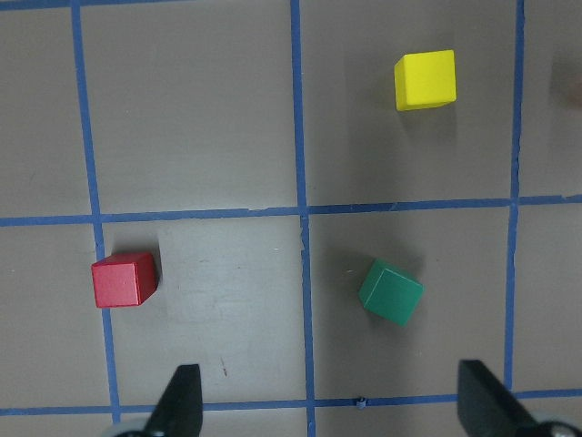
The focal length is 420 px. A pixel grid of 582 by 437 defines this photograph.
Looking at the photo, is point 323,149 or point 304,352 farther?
point 304,352

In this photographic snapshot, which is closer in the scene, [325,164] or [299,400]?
[325,164]

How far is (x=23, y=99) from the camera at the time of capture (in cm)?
46.8

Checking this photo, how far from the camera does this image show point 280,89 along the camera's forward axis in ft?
1.526

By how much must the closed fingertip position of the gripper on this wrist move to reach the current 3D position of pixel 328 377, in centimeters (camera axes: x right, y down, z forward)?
(3.0, 13.2, 35.0)

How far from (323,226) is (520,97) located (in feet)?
0.854

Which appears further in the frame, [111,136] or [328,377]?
[328,377]

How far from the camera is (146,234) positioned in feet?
1.601

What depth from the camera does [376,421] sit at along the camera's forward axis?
518 millimetres

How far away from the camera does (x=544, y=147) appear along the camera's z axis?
0.473 metres

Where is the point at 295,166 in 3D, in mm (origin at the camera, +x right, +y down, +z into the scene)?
(2, -61, 476)

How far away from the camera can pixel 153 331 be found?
504 millimetres

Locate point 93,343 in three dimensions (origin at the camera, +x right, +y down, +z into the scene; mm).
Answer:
(-240, 148, 506)

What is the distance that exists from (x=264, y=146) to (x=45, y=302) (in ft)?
1.044

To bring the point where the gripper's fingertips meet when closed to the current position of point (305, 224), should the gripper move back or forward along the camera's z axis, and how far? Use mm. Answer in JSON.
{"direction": "forward", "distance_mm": 325}

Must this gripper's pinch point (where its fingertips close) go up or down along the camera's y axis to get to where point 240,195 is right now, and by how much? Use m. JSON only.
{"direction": "up", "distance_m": 0.086}

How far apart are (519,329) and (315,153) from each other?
32.0cm

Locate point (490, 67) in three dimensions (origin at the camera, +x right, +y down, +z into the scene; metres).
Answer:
(0.216, -0.167, 0.462)

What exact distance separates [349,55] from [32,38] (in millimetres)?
348

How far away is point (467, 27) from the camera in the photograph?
0.456 meters

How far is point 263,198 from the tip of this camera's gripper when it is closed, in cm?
33.5

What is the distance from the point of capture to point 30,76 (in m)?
0.464

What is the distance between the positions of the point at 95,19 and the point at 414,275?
0.455 m

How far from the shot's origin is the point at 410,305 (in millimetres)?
444

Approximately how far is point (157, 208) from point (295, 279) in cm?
17.8
